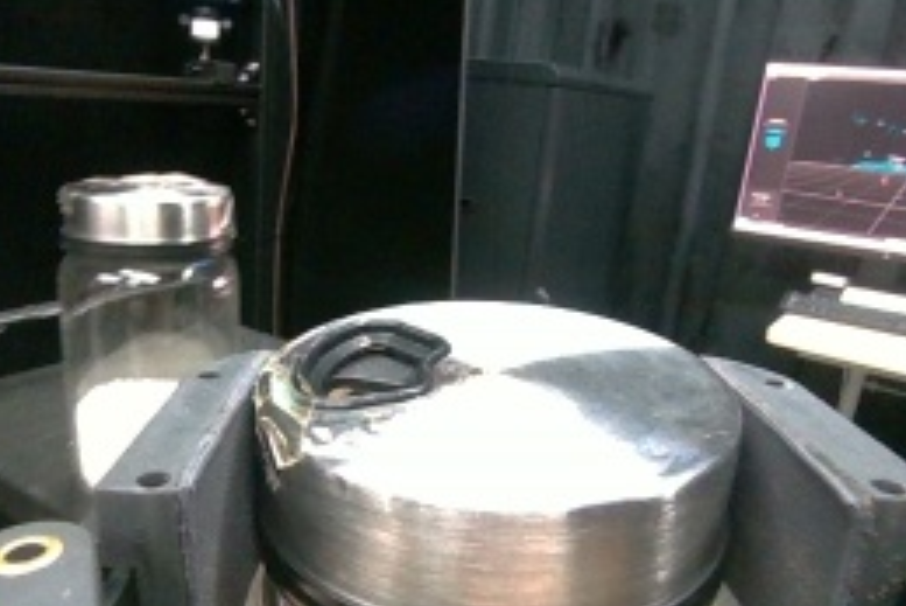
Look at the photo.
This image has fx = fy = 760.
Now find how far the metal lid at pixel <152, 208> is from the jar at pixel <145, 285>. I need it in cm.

Approximately 2.3 centimeters.

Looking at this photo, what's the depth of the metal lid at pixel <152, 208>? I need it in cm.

Approximately 22.8 centimeters.

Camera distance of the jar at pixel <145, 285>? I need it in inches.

Approximately 9.1 inches.

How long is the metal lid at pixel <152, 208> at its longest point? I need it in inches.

Approximately 2.0 inches.

